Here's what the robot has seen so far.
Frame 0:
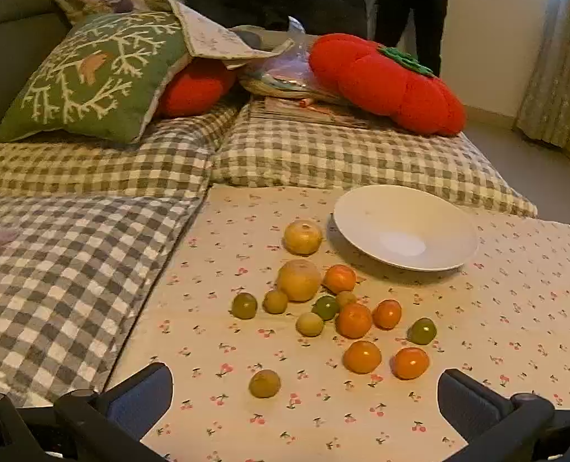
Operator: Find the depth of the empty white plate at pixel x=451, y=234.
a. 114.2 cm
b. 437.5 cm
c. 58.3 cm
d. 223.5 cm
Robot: c. 58.3 cm
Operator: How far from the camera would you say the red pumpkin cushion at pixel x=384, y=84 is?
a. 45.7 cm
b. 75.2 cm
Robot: b. 75.2 cm
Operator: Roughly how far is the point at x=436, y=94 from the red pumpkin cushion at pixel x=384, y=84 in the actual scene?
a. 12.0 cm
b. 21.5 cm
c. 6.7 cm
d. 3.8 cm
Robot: a. 12.0 cm
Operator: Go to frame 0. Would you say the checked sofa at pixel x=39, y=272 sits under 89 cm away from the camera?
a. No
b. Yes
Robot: b. Yes
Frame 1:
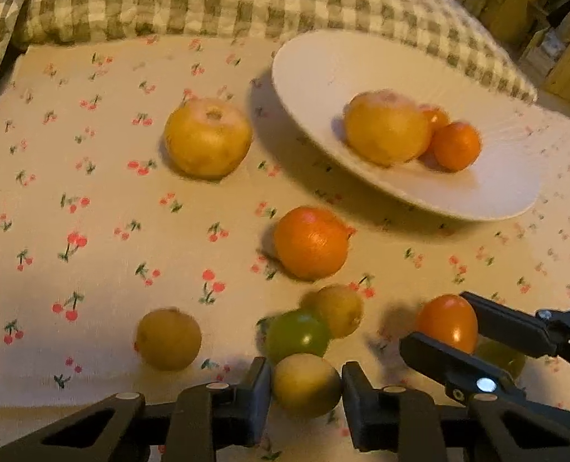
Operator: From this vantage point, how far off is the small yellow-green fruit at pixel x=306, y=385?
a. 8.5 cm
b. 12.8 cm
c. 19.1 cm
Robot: b. 12.8 cm
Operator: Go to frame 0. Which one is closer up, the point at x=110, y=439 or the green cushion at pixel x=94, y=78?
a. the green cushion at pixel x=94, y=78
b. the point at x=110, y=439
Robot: b. the point at x=110, y=439
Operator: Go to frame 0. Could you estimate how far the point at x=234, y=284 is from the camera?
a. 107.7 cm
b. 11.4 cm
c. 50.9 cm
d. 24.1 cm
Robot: c. 50.9 cm
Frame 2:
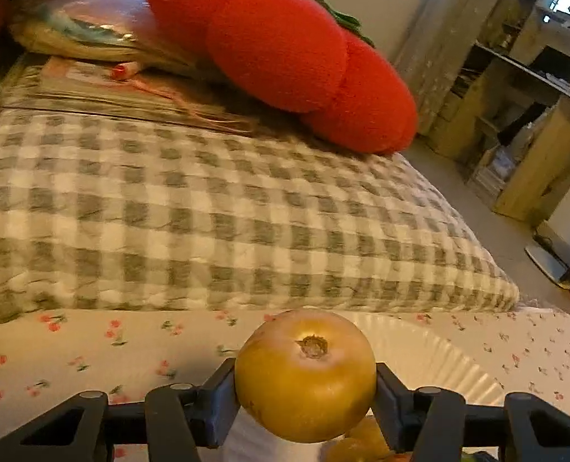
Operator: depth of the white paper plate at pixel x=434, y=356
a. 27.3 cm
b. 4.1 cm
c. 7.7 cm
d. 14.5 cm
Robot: a. 27.3 cm
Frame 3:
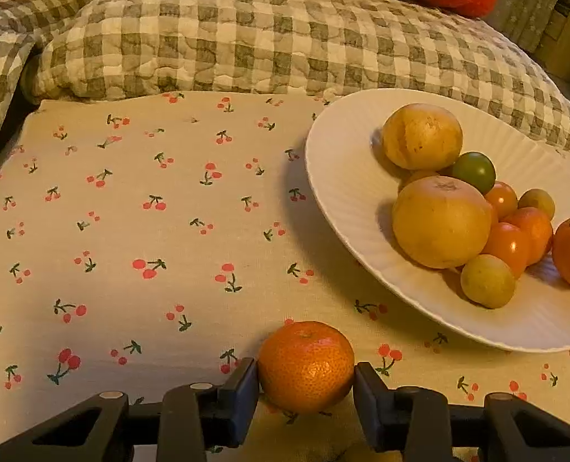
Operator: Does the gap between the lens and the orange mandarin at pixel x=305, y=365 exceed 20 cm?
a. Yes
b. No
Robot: b. No
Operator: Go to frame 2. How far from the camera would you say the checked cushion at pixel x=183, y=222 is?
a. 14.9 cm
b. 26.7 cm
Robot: b. 26.7 cm
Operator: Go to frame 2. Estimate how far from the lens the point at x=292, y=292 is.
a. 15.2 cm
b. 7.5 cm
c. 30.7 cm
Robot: c. 30.7 cm
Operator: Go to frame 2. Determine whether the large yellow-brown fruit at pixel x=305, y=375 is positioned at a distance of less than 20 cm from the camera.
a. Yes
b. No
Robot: a. Yes
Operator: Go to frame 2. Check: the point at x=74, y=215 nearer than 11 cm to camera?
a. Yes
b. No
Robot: b. No
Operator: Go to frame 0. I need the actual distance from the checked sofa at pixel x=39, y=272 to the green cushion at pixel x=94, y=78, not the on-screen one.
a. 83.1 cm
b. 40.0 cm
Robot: b. 40.0 cm
